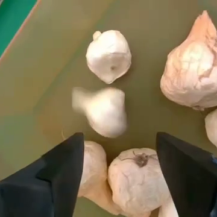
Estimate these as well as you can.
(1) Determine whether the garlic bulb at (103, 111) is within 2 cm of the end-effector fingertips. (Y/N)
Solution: N
